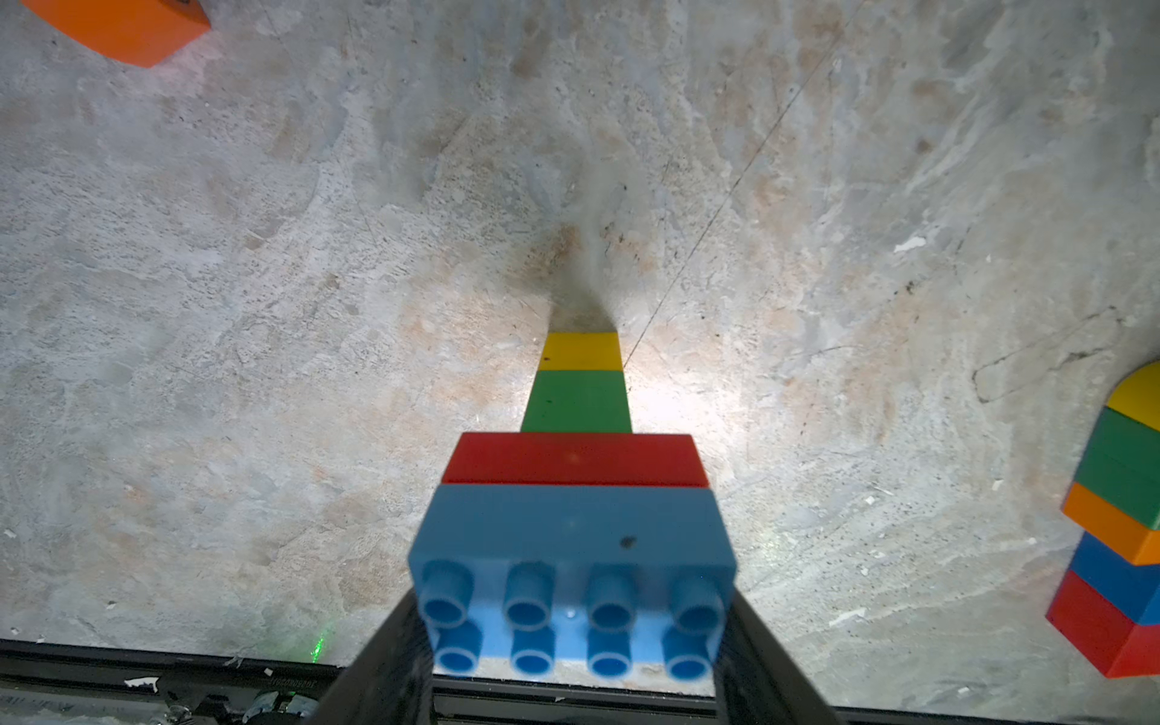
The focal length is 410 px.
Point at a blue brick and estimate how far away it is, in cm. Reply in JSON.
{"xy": [586, 560], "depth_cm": 7.5}
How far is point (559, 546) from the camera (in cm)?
7.8
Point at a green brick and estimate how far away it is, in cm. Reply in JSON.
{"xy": [577, 401], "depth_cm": 13.6}
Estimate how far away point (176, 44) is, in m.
0.144
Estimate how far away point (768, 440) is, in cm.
19.9
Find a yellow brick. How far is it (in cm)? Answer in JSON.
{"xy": [574, 351], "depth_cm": 16.6}
